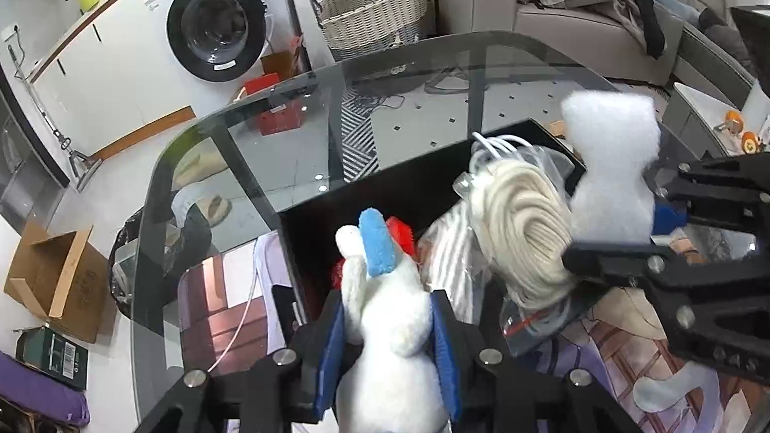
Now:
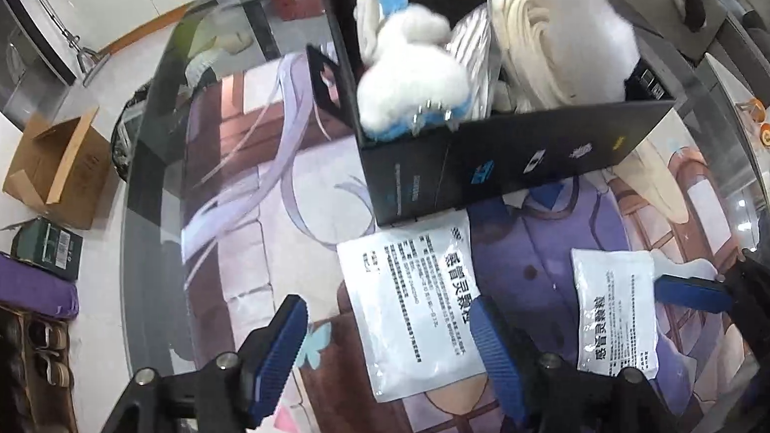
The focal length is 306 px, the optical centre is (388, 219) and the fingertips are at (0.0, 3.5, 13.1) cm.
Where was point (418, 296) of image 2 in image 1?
out of view
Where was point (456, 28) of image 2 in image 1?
[438, 229]
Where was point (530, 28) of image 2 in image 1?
[514, 223]
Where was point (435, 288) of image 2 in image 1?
out of view
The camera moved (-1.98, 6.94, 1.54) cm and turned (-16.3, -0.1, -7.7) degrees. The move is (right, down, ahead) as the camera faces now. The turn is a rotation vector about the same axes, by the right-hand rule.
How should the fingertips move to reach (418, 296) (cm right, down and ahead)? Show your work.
Match in image 1: out of view, so can't triangulate
Depth by eye ≈ 14.2 cm
Right of the camera = (x - centre x) · depth / focal length = (418 - 388) · 14.2 / 306 = 1.4 cm
Down from the camera = (y - centre y) · depth / focal length = (296 - 219) · 14.2 / 306 = 3.6 cm
From the fingertips = (right, down, depth) - fingertips = (1.4, 3.6, 14.2) - (0.0, 3.5, 13.1) = (1.4, 0.1, 1.1) cm
Would the fingertips close on that exact spot? maybe
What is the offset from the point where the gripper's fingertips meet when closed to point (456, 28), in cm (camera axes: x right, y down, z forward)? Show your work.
Match in image 1: (438, 229)
Lens distortion: too large to triangulate
Depth by eye ≈ 13.4 cm
Right of the camera ≈ 3.6 cm
Down from the camera ≈ -10.0 cm
From the fingertips = (right, down, depth) - fingertips = (3.6, -10.0, 13.4) - (0.0, 3.5, 13.1) = (3.6, -13.5, 0.3) cm
Would the fingertips close on that exact spot? no
